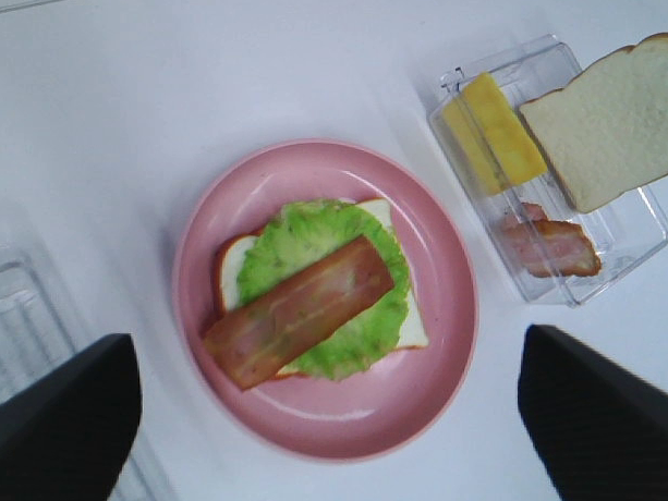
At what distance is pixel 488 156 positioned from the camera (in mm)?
395

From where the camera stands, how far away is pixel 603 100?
0.428m

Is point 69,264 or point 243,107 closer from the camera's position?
point 69,264

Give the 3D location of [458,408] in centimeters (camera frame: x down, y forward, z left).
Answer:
(11.5, 39.9, -9.0)

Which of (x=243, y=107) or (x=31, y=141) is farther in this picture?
(x=243, y=107)

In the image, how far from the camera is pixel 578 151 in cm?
45.2

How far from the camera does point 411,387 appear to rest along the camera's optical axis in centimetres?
37.6

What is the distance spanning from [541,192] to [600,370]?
0.401m

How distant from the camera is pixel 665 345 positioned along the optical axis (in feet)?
1.613

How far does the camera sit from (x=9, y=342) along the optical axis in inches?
11.79

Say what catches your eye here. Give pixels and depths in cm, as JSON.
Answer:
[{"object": "pink plate", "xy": [308, 435], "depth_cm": 34.2}, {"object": "bacon strip", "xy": [302, 309], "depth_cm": 33.1}]

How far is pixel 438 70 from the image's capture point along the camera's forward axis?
458 millimetres

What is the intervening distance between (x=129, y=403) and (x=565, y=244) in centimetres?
33.2

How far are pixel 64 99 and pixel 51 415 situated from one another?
0.302m

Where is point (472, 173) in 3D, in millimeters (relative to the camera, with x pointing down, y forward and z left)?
(-61, 423, -109)

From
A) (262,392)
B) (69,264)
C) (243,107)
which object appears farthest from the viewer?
(243,107)

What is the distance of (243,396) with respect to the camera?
0.332m

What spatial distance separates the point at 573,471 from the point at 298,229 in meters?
0.257
